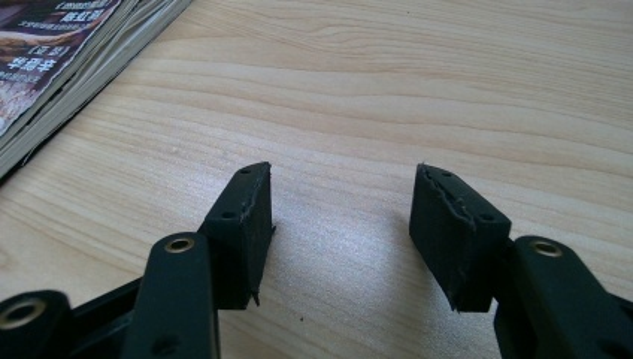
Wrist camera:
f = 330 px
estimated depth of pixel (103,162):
0.123 metres
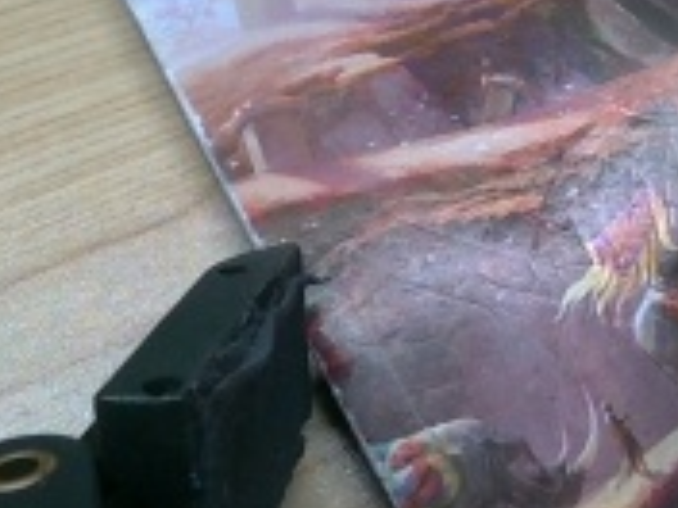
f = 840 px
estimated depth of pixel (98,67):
0.135 metres
